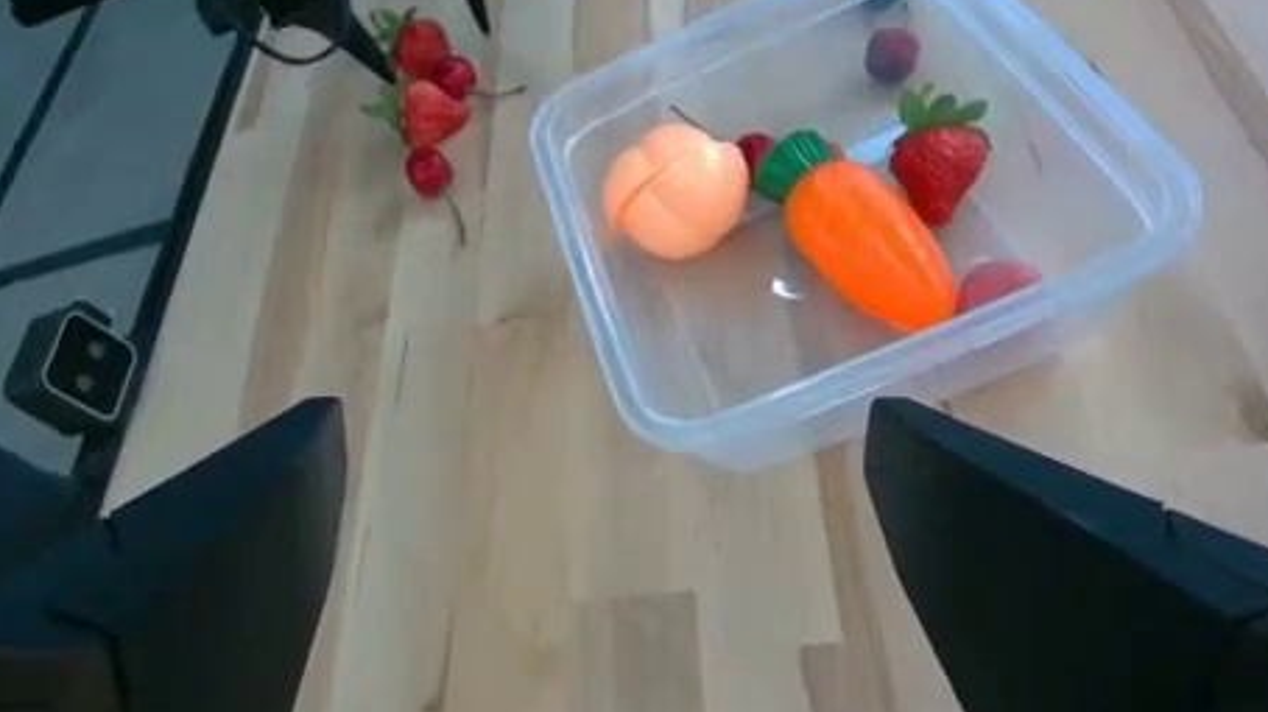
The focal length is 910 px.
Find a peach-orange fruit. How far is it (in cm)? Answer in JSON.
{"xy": [677, 188], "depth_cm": 33.6}
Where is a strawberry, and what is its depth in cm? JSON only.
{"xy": [939, 157], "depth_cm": 31.7}
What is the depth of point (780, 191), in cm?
33.3
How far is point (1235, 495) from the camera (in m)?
0.251
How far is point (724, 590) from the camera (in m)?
0.290
